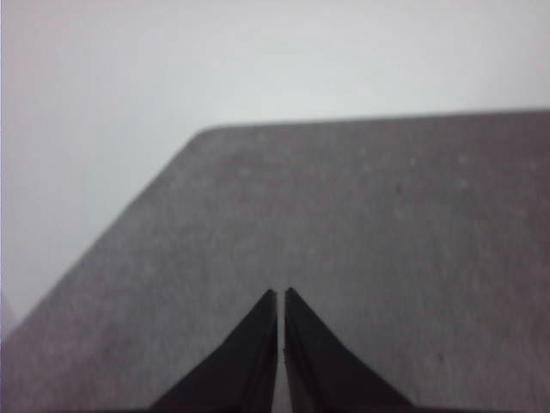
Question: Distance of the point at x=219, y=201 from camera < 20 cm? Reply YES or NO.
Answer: NO.

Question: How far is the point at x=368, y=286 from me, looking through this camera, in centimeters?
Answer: 33.7

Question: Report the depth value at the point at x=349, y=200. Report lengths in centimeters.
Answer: 46.4

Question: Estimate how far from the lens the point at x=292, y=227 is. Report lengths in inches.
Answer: 16.8

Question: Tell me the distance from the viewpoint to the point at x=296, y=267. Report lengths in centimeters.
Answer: 36.7

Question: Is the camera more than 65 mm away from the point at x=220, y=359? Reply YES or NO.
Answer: YES.

